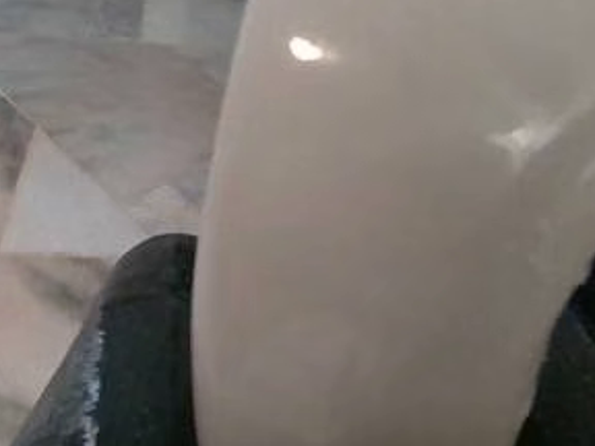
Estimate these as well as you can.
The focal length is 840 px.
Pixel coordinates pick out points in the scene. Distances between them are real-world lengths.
A straight line from the spot at pixel 7,240 to the spot at pixel 60,261 would be 8cm long.
Measured point to point, the spot at pixel 69,205 and the spot at pixel 21,170 are 10cm apart.
The direct distance between the spot at pixel 122,226 and the spot at pixel 116,182 works out to 9cm.
In this image, the depth of the spot at pixel 116,182 is roughly 117cm.
The spot at pixel 7,240 has a depth from the camera of 105cm.
The estimated depth of the spot at pixel 21,170 from the camera is 115cm.
